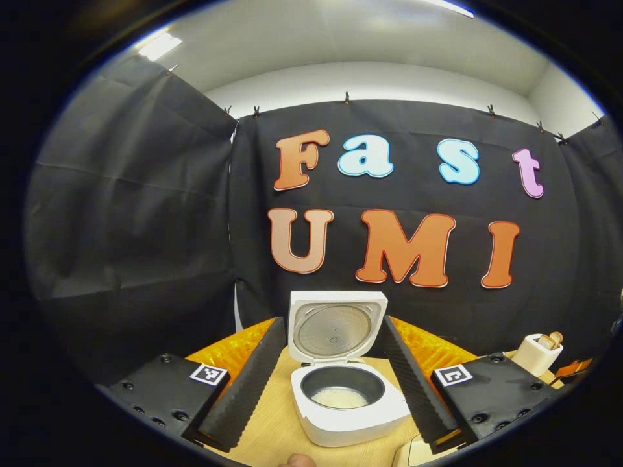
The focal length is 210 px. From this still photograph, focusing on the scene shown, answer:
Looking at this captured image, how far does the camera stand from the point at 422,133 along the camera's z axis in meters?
0.70

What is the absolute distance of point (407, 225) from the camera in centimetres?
71.1

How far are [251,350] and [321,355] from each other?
0.45m

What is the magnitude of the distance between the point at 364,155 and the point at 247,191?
61.3 cm

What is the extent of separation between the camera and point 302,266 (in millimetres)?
889

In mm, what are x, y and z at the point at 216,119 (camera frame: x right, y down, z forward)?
(-547, -713, 901)

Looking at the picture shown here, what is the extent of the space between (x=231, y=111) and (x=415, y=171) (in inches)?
48.02

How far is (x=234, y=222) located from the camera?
103.4cm

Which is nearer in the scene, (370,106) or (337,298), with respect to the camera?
(337,298)

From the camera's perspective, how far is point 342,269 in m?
0.81

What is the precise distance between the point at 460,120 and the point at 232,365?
3.704 ft

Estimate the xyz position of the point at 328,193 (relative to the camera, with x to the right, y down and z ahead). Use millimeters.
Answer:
(70, -188, 843)

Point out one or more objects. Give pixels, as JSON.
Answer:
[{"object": "white rice cooker", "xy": [348, 414]}, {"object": "toaster", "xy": [537, 353]}]

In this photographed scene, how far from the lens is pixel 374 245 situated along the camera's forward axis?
0.76 metres

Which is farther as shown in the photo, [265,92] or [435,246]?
[265,92]

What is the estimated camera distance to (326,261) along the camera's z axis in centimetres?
83.9

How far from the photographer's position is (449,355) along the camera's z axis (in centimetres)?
7.3
